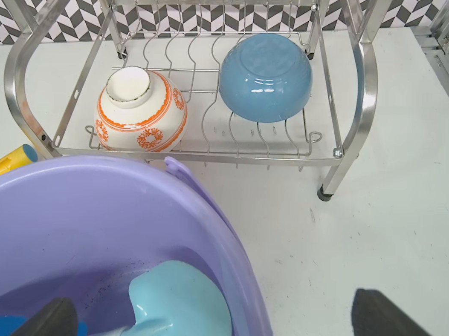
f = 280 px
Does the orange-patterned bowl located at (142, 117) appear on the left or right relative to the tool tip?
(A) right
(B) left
B
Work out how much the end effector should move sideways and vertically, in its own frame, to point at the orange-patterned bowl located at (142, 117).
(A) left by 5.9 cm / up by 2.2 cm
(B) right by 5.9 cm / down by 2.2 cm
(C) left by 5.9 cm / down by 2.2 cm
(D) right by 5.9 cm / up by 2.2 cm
C
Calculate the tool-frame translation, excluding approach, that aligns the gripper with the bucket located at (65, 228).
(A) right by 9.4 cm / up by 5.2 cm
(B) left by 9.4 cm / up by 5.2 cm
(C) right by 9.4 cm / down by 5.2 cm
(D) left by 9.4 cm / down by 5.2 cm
D
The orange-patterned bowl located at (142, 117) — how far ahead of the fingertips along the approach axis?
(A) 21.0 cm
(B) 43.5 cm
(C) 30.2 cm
A
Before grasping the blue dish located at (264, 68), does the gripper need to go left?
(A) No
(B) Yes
A
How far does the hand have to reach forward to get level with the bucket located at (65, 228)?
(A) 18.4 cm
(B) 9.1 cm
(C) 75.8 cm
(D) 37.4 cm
B
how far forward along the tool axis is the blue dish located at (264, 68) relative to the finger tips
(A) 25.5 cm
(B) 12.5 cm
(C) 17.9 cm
A
